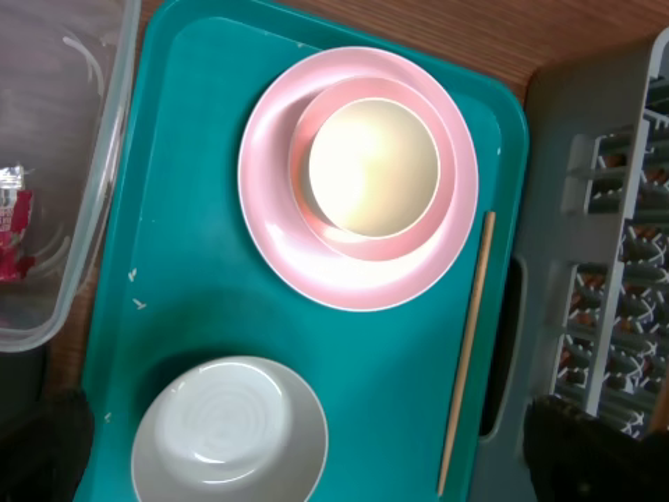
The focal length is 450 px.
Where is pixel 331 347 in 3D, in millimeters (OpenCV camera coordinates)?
(-3, 74, 344)

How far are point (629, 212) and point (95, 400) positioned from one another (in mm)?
371

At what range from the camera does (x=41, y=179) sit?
0.265 m

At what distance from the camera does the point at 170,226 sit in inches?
11.73

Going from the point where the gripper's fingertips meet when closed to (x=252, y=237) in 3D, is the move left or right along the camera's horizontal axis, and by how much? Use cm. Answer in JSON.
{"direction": "left", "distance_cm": 4.9}

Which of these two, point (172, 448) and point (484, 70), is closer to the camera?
point (172, 448)

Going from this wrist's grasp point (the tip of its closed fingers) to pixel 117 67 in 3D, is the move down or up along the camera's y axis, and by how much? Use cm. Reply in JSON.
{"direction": "up", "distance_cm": 11.7}

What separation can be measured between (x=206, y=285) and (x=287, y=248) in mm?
61

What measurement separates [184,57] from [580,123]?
0.291 meters

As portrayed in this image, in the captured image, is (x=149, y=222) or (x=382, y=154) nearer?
(x=382, y=154)

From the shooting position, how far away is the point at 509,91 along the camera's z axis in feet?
1.221

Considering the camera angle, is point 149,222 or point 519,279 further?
point 519,279

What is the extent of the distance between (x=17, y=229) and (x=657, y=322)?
54.3 cm

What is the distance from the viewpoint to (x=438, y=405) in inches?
15.03

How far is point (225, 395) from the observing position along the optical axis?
0.311 metres

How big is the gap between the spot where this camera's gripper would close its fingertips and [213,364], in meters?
0.215

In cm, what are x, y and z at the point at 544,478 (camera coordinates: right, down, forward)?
(4.1, 4.5, 9.0)

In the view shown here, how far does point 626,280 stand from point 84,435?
47.7 cm

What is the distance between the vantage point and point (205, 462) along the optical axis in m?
0.309

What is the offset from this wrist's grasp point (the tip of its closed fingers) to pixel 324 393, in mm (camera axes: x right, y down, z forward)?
(-3, 75, 249)

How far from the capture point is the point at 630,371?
424mm

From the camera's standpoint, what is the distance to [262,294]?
1.060ft

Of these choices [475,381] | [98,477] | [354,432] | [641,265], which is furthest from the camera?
[641,265]

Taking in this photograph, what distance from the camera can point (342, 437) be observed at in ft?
1.152

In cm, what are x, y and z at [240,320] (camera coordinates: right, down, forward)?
(-6.7, 4.9, 31.9)

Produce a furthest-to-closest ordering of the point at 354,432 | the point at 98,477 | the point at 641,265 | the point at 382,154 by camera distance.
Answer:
the point at 641,265
the point at 354,432
the point at 98,477
the point at 382,154

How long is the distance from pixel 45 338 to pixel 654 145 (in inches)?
18.32
